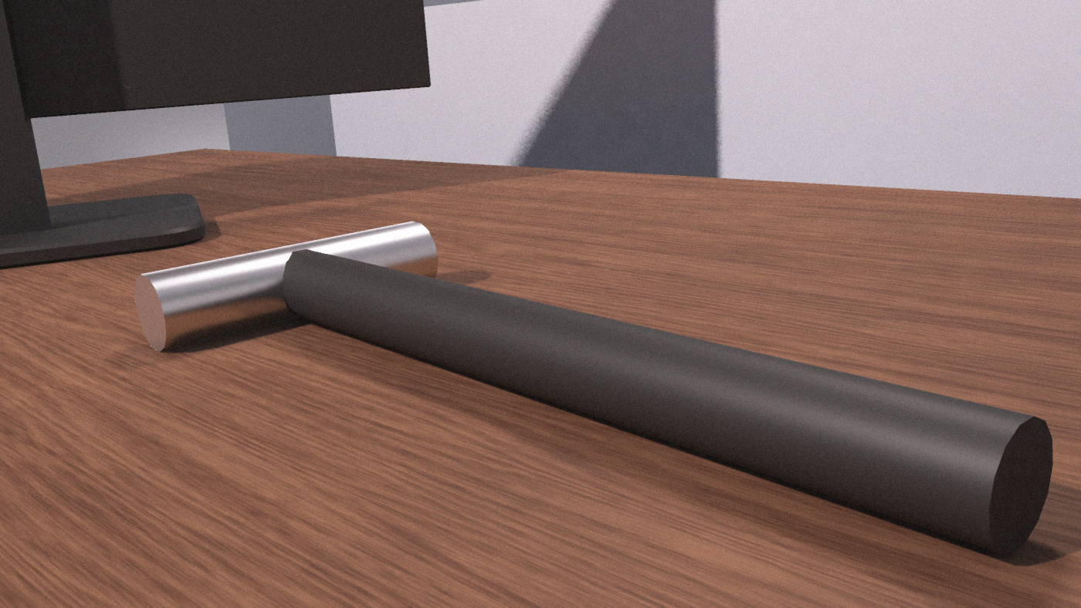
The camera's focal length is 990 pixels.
**I'm wondering how far the hammer at (x=638, y=380) is from point (x=61, y=32). In millimeters, please.**
Around 473 millimetres.

**Tell me the distance from the viewpoint to the hammer at (x=638, y=380). In millimeters, please.**
Around 224 millimetres.

**please estimate depth for point (x=764, y=455)
In millimeters, please.**
Around 200 millimetres.

**How much extra depth does point (x=61, y=32) have over point (x=851, y=388)? In millimeters, please.**
Around 365 millimetres.

**If you measured from the camera, would point (x=390, y=82) or point (x=916, y=440) be closer?**
Point (x=916, y=440).

**how far between point (x=390, y=82) and point (x=1072, y=7)
In millimeters, please.**
Around 447 millimetres.

**Camera-to-point (x=723, y=550) range? In millimeters, please.**
Around 184 millimetres.

